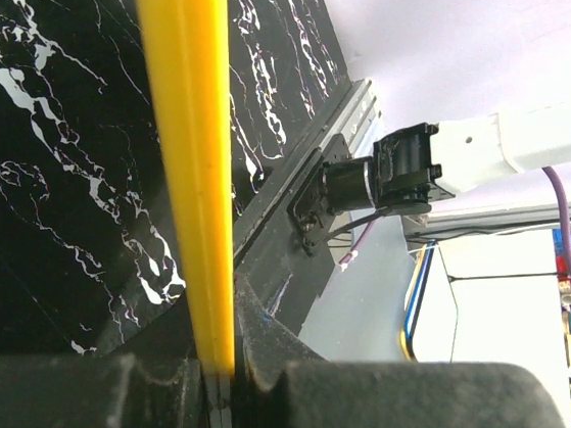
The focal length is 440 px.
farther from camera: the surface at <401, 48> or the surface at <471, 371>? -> surface at <401, 48>
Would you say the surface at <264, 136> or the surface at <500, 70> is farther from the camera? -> surface at <500, 70>
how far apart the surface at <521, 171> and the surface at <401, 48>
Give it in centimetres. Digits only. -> 37.2
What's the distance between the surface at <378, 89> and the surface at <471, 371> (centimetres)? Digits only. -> 79.0
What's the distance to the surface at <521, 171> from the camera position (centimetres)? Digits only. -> 43.1
